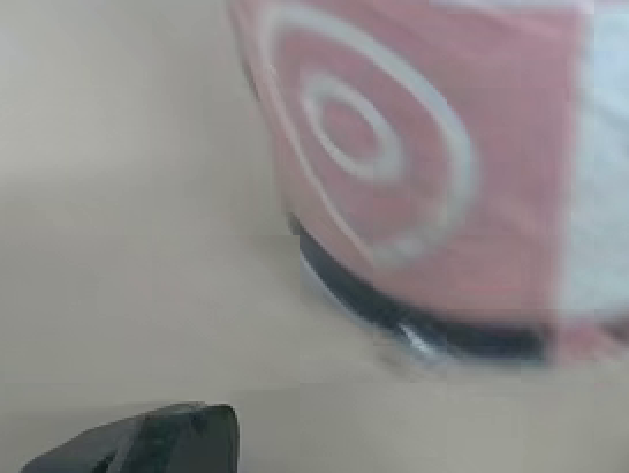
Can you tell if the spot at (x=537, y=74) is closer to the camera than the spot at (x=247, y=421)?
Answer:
yep
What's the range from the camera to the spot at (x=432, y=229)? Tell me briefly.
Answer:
I'd estimate 8.4 centimeters.
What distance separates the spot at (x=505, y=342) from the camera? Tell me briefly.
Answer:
Approximately 9.4 centimeters.
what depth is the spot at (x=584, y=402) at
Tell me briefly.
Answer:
9.8 centimeters, roughly.
